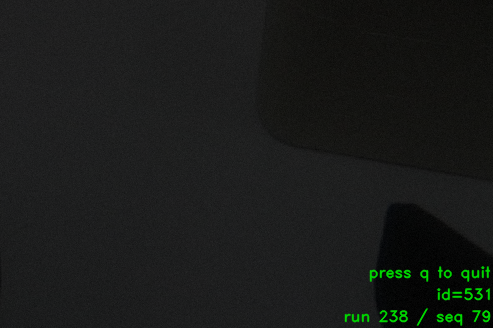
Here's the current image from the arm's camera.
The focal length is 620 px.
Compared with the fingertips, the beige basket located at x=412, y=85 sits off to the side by 13 centimeters to the right.
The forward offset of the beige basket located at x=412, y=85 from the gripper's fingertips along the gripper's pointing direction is 23 centimeters.
